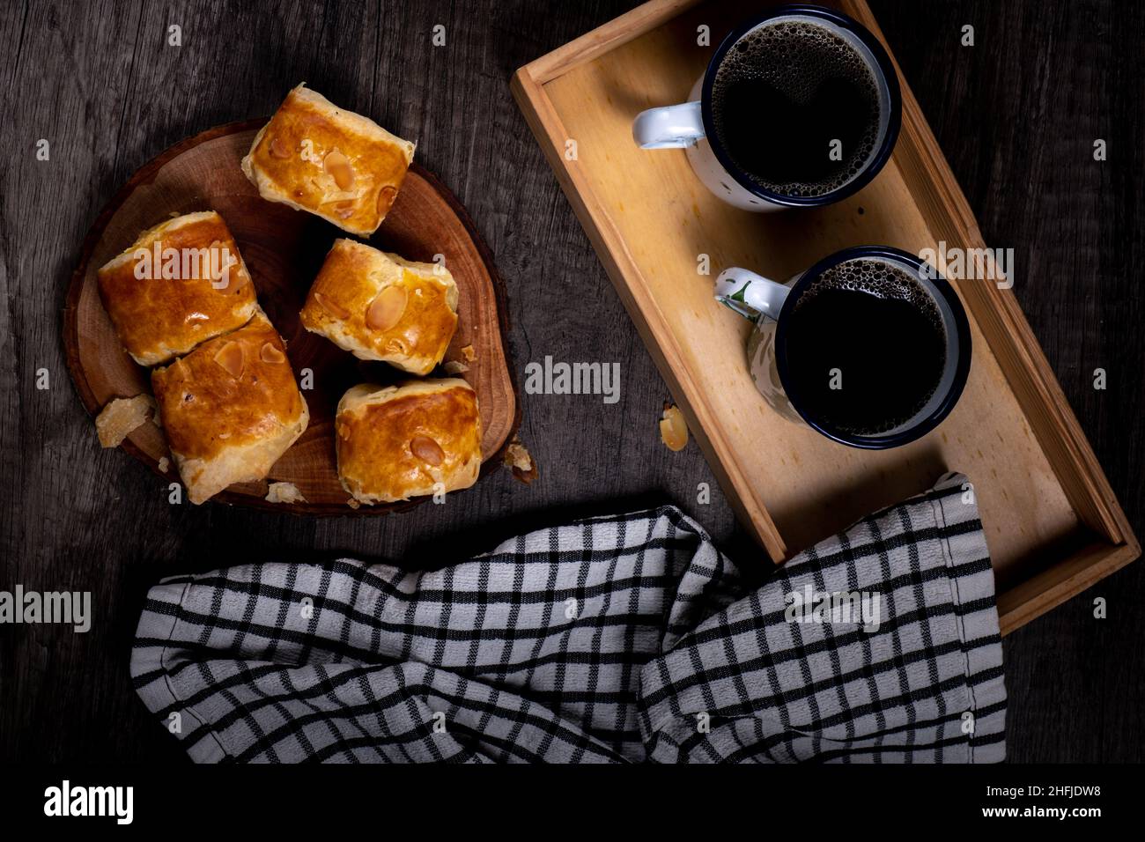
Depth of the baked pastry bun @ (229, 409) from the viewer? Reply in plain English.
Relative to the camera, the baked pastry bun @ (229, 409) sits at a depth of 492 mm.
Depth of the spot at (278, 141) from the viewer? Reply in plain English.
Relative to the camera, the spot at (278, 141) sits at a depth of 486 mm.
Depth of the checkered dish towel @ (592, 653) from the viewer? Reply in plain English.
Relative to the camera, the checkered dish towel @ (592, 653) sits at a depth of 554 mm.
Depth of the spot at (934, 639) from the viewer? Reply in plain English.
Relative to the camera, the spot at (934, 639) sits at a depth of 528 mm.
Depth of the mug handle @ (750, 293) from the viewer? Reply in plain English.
Relative to the camera, the mug handle @ (750, 293) sits at a depth of 469 mm.
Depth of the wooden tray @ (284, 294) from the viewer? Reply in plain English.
Relative to the camera, the wooden tray @ (284, 294) sits at a depth of 519 mm.
